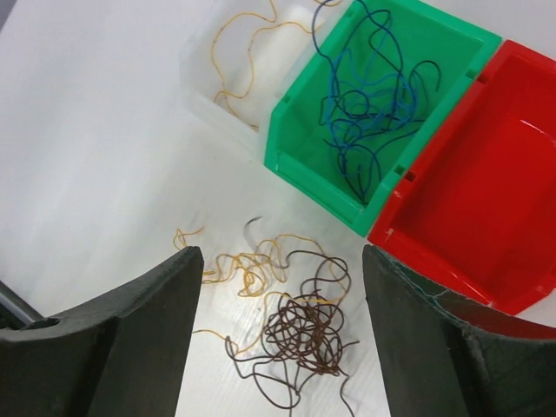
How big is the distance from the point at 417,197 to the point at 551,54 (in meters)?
0.175

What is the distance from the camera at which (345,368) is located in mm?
342

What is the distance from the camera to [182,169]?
43.2 cm

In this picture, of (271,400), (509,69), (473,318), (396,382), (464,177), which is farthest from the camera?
(271,400)

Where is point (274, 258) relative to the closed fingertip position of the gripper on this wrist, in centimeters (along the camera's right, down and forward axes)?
(-0.5, 3.3, 23.1)

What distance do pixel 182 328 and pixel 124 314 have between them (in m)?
0.042

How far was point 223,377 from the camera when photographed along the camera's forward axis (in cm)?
37.7

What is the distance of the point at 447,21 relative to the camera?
28.7 centimetres

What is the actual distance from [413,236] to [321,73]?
166 mm

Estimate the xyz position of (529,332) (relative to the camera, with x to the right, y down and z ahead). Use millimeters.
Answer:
(44, 22, 65)

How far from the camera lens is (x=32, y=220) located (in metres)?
0.491

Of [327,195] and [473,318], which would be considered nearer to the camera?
[473,318]

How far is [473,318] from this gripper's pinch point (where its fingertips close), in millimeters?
84

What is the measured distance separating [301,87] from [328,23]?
0.203ft

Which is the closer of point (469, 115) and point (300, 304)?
point (469, 115)

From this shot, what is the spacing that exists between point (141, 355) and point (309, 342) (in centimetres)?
29.0

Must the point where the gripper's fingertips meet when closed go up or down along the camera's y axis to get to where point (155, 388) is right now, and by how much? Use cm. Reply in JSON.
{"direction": "down", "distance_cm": 2.9}

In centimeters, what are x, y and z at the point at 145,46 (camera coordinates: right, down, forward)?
(-16.9, -20.7, 48.0)

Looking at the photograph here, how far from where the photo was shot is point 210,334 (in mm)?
388

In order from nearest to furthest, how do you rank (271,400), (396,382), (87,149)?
(396,382)
(271,400)
(87,149)

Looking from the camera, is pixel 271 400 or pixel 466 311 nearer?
pixel 466 311

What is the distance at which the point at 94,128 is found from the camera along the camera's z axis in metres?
0.484

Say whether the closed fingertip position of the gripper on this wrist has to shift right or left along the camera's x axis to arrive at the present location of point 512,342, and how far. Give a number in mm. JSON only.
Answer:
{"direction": "right", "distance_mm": 32}

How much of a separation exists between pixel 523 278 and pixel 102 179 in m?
0.449

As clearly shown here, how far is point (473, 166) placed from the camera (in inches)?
13.18

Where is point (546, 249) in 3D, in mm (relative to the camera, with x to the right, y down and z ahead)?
(189, 29, 259)

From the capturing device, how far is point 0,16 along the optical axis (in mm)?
588
